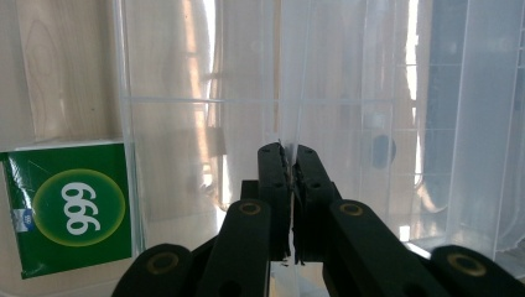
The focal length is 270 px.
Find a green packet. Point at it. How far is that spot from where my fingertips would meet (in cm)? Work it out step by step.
Where the fingertips would meet: pixel (283, 164), depth: about 11.2 cm
Green packet: pixel (66, 182), depth: about 17.3 cm
Forward = object depth - fingertip depth = 17.3 - 11.2 = 6.1 cm
Right of the fingertips: about -13.6 cm
Down from the fingertips: about 1.6 cm
Straight-line distance = sqrt(forward^2 + right^2 + down^2) = sqrt(6.1^2 + (-13.6)^2 + 1.6^2) = 15.0 cm
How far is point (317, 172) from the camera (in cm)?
8.8
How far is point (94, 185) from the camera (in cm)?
17.9
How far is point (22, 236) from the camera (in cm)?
17.0
